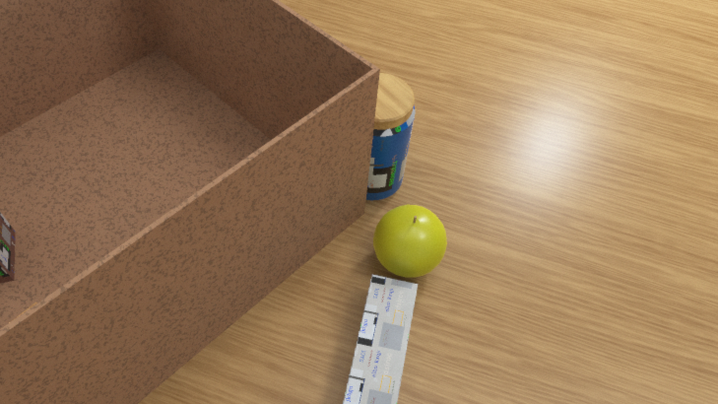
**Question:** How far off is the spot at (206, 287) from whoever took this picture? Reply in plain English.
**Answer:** The depth of the spot at (206, 287) is 52.1 centimetres.

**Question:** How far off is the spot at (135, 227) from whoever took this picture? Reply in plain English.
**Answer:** The depth of the spot at (135, 227) is 66.7 centimetres.

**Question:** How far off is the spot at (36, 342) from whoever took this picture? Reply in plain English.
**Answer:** The depth of the spot at (36, 342) is 39.2 centimetres.

